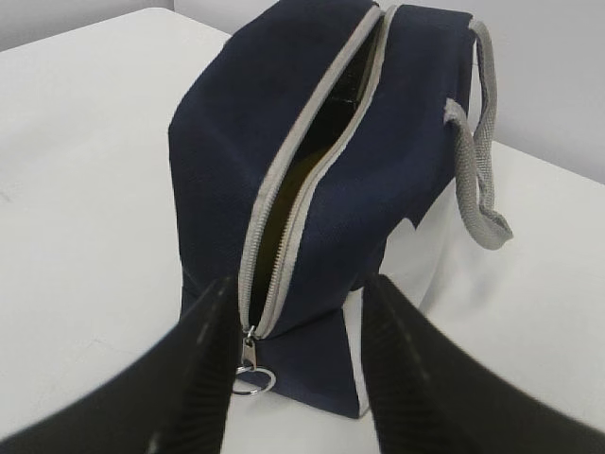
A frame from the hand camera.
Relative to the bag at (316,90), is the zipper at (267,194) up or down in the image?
down
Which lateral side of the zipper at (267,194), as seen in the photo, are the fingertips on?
right
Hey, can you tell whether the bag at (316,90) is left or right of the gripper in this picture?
right
